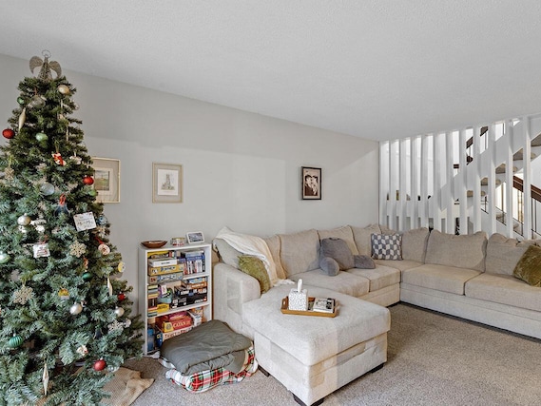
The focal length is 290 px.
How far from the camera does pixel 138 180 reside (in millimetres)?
2748

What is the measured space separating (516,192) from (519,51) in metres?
3.32

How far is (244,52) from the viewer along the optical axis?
210 cm

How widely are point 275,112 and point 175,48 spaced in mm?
1657

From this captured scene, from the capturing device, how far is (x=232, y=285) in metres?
2.59

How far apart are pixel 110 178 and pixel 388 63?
2.55 meters

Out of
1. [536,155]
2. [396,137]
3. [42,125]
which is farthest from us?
[396,137]

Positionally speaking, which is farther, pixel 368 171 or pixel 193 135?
pixel 368 171

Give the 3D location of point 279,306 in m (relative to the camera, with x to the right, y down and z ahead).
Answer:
(0.07, 0.84, 2.32)

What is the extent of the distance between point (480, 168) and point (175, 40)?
167 inches

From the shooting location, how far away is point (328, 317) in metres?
2.09

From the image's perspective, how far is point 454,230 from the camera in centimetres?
462

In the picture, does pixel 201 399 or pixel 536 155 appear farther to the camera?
pixel 536 155

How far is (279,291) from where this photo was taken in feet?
8.74

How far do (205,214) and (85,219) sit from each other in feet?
4.64

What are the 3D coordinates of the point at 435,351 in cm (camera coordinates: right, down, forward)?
(148, 132, 254)

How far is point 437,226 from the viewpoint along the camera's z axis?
4.48m

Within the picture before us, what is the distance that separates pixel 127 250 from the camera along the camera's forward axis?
8.75ft

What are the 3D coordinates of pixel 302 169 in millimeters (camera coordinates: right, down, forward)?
(459, -469, 4043)

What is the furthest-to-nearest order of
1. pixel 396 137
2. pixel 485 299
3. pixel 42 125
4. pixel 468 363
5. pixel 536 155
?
1. pixel 396 137
2. pixel 536 155
3. pixel 485 299
4. pixel 468 363
5. pixel 42 125

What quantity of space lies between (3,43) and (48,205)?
1291 mm

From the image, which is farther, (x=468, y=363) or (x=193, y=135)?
(x=193, y=135)

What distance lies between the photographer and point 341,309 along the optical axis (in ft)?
7.31
